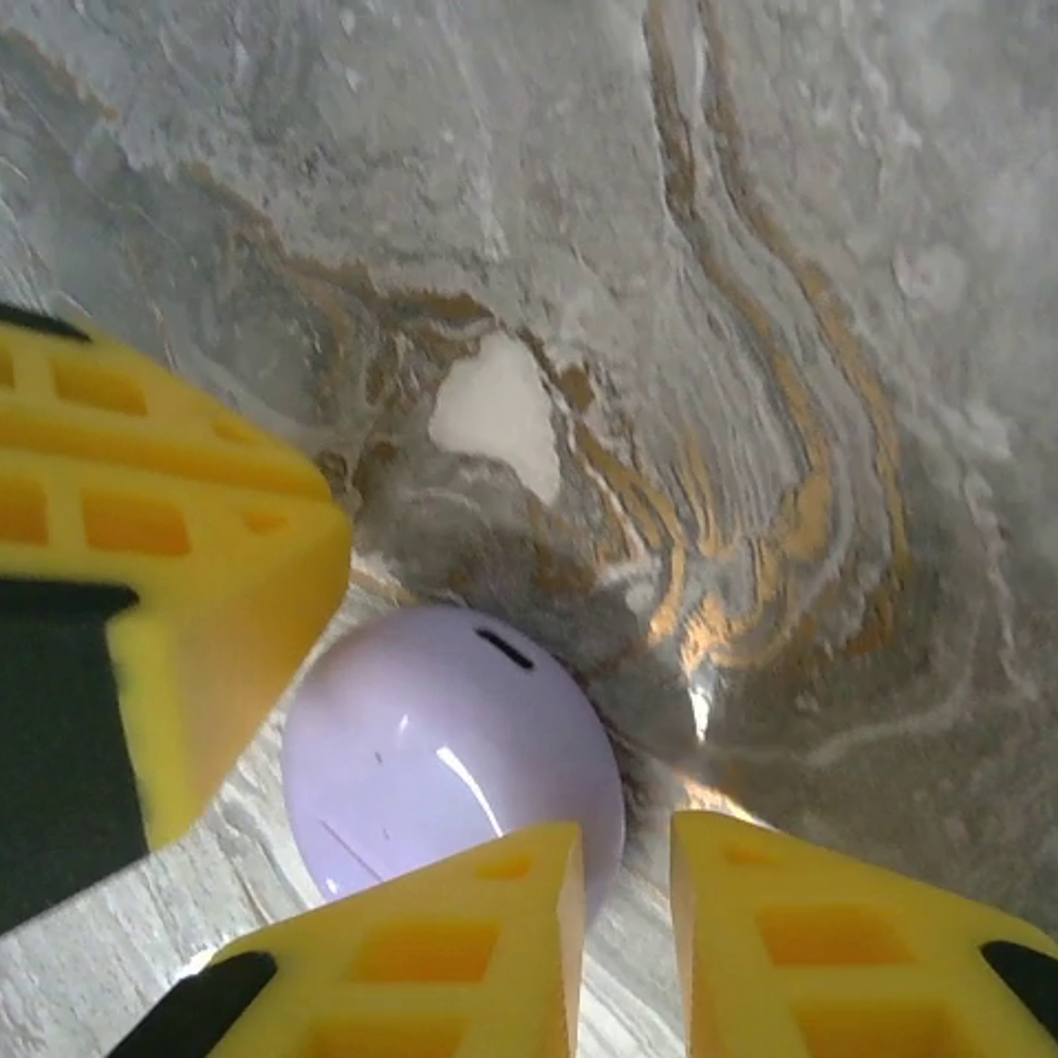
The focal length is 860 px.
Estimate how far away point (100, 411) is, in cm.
9.8
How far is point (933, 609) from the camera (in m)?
0.087
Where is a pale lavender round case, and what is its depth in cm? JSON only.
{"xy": [439, 737], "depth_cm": 9.8}
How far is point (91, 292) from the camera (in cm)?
14.8
